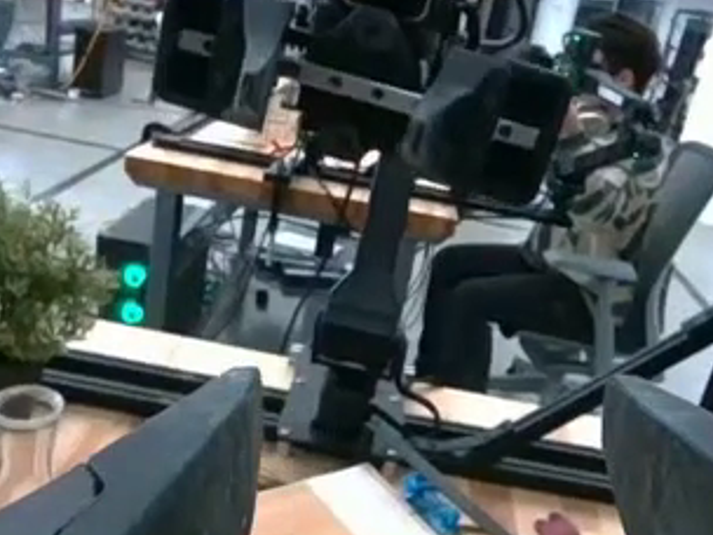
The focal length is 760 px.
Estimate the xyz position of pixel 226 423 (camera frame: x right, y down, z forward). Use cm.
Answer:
(-1.5, 1.8, 8.9)

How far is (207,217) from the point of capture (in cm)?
226.2

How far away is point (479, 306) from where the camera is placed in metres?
2.252

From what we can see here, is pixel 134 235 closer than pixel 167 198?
No

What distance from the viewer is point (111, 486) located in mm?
70

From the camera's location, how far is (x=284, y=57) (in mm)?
340

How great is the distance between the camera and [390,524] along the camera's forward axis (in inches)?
17.54

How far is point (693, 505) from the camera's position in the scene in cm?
8.3

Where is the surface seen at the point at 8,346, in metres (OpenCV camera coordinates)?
(-0.282, 0.064, 0.620)

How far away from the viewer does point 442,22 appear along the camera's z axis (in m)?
0.355

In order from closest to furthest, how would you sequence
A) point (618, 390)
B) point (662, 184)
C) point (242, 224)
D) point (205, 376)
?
point (618, 390) → point (205, 376) → point (662, 184) → point (242, 224)

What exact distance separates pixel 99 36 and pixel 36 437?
5.455 meters

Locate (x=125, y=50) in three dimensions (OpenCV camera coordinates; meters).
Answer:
(-1.686, -1.584, 5.612)

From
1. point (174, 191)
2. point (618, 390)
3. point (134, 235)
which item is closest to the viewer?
point (618, 390)

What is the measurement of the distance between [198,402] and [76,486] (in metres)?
0.024

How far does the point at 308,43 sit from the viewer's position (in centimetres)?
34.6

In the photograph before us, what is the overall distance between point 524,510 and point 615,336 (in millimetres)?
1476

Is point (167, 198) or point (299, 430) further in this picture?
point (167, 198)

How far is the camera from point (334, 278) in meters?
2.901

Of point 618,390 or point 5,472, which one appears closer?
point 618,390

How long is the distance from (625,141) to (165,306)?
1.197 m

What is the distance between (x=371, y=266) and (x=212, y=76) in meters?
0.397

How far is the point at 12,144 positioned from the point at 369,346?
14.023 feet
